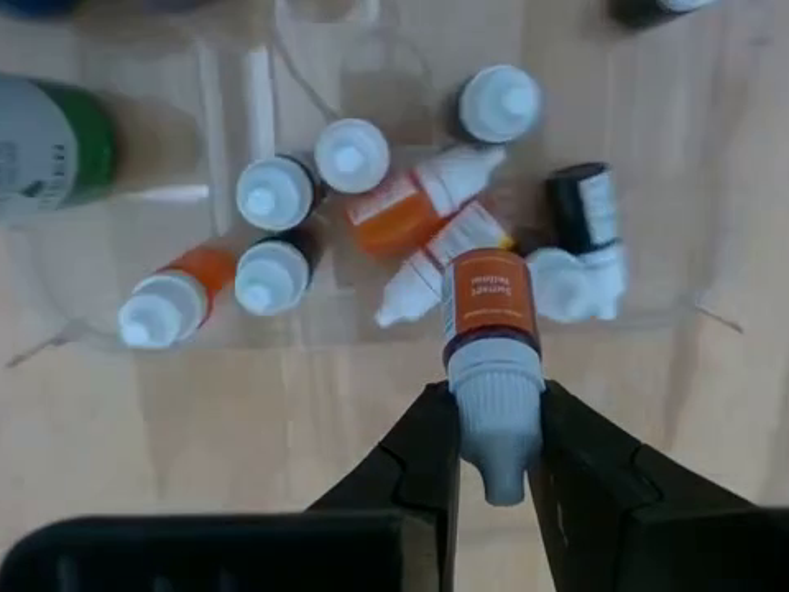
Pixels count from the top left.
<question>Which way along the image's horizontal axis does the food coloring @ x=313, y=203 need to go to meet the brown-orange label @ x=493, y=313? Reply with left or right.</question>
<answer>right</answer>
<question>Using the food coloring @ x=313, y=203 as the anchor, which vertical direction in the image is the brown-orange label @ x=493, y=313? Answer up or down.</question>
<answer>down</answer>
<question>Is the food coloring @ x=313, y=203 narrow enough to fit between fingers with a 0.04 metres opening? Yes or no?</question>
<answer>yes</answer>
<question>hey, quick one: if someone slid the brown-orange label @ x=493, y=313 over to the food coloring @ x=313, y=203, would it be getting closer to the camera or farther from it?</question>
<answer>farther</answer>
